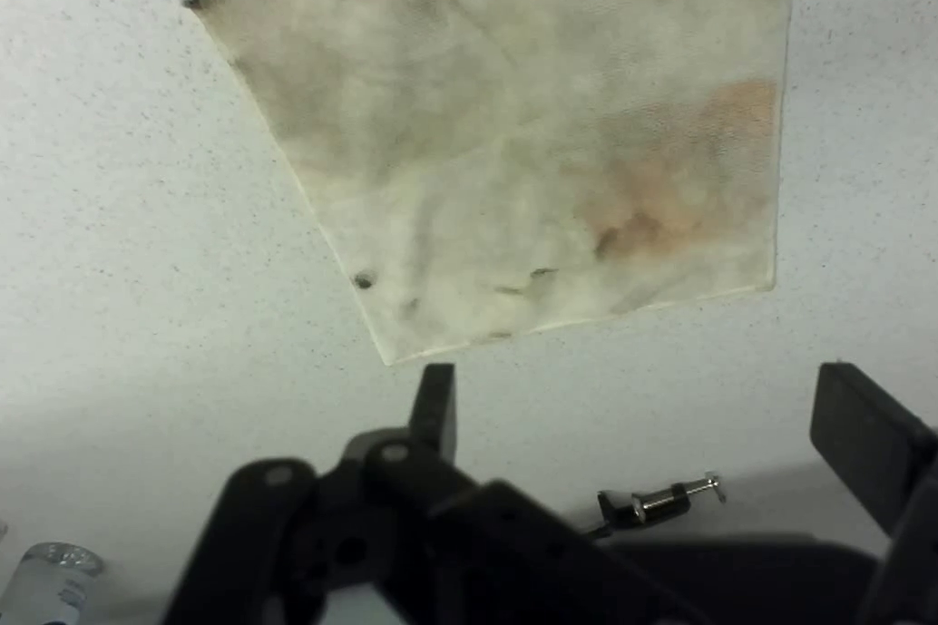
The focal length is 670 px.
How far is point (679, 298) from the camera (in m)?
0.485
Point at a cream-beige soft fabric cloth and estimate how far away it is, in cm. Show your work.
Location: (522, 115)
Edges: (292, 167), (776, 167)
Size in pixels = 776 - 292 = 484 px
True size: about 29.6 cm
Distance from the camera = focal length * true size / size in pixels = 670 * 29.6 / 484 = 41.0 cm
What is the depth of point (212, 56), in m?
0.354
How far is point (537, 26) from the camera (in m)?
0.348
